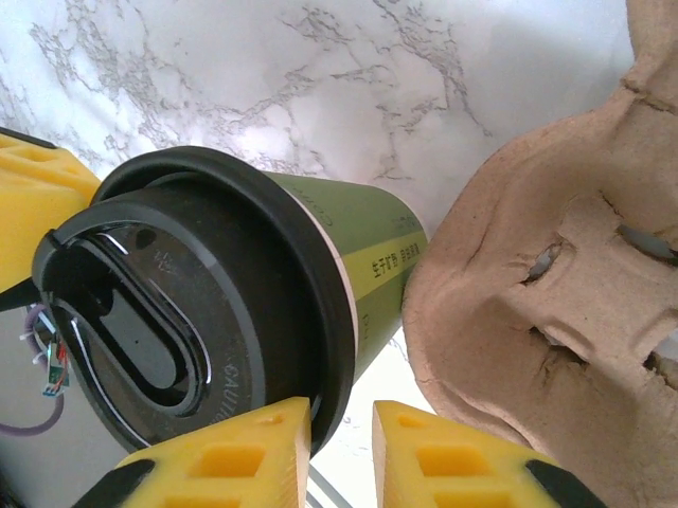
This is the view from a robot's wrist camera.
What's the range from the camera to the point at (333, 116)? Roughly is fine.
0.20 meters
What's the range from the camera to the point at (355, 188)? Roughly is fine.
0.15 meters
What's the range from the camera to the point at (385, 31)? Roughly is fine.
0.18 meters
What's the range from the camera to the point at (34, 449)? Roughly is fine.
0.47 meters
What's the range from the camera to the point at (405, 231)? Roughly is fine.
0.15 meters
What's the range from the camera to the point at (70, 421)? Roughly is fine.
0.41 meters
